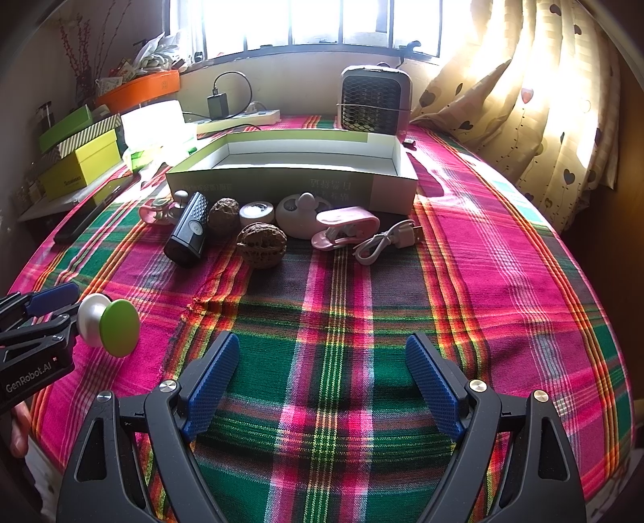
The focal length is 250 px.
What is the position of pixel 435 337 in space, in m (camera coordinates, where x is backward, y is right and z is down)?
(-0.123, 0.064, 0.038)

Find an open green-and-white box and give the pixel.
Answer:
[290, 183]

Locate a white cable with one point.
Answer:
(387, 241)

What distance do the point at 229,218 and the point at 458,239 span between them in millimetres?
185

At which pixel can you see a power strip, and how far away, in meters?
(238, 119), 0.481 meters

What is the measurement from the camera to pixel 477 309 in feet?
0.44

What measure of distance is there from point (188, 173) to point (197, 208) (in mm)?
59

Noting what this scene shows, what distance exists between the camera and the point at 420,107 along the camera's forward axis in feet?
1.66

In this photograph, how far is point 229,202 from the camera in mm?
175

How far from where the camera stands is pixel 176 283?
0.498 feet

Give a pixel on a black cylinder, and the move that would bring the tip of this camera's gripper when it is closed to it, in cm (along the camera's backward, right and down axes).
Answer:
(189,229), offset (-2.9, -9.4, -6.5)

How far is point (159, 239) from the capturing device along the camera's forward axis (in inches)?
7.42

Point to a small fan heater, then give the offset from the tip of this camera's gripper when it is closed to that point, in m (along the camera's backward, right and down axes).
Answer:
(374, 99), offset (-0.175, 0.082, -0.295)

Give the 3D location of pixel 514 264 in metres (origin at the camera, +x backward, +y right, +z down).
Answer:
(-0.164, 0.166, -0.004)

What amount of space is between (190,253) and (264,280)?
0.06m

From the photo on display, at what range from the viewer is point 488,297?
140mm

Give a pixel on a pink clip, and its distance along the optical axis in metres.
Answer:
(346,227), 0.167 metres

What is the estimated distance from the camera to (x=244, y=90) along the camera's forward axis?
575 millimetres

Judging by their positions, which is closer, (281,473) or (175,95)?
(281,473)

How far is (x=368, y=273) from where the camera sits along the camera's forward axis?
6.24 inches

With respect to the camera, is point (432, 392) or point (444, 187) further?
point (444, 187)

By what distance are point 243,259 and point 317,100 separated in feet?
2.09

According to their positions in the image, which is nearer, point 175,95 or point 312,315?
point 312,315
